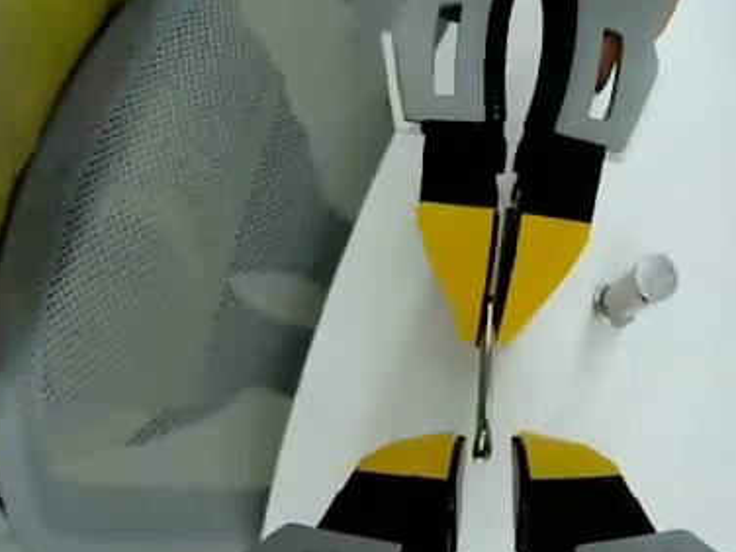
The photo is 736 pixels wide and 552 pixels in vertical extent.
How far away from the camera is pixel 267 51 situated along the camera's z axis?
21.7cm

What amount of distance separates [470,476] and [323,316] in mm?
118

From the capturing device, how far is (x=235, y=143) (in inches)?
8.68

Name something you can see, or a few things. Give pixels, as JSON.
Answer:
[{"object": "mesh chair", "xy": [163, 228]}, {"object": "cotter pin", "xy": [484, 394]}]

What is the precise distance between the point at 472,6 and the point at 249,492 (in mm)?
285

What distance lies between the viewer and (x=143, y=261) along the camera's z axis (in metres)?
0.185

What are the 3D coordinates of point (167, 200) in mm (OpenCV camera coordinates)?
(-103, -35, 190)

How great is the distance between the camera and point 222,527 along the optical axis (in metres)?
0.215

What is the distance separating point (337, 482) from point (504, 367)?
11.3cm

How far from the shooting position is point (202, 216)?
21.0cm

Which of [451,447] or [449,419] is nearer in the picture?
[451,447]

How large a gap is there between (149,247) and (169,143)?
0.051m

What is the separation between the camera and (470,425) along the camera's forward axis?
0.649ft

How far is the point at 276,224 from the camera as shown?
0.257 metres

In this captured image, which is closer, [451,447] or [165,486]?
[451,447]

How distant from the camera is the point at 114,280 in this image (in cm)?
17.3

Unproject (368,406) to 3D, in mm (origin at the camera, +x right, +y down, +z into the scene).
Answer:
(-2, 70, 217)
